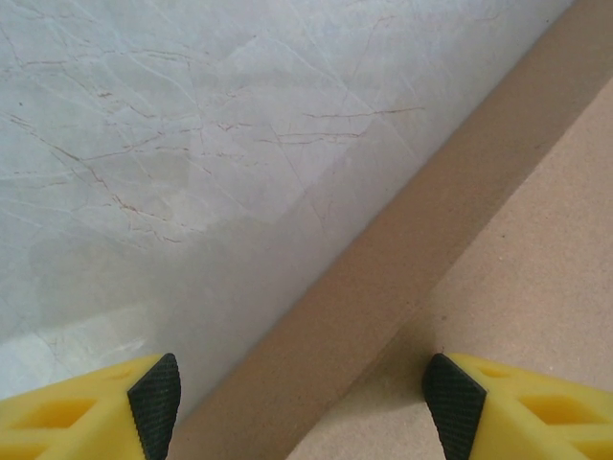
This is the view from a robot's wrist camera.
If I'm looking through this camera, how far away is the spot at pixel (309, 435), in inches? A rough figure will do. 3 in
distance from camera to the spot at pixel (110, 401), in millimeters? 66 mm
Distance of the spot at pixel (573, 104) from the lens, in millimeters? 98 mm
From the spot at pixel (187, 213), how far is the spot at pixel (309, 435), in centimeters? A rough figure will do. 7 cm
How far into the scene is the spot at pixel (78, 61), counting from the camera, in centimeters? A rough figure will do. 9 cm
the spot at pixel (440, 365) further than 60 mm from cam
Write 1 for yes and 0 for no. 1
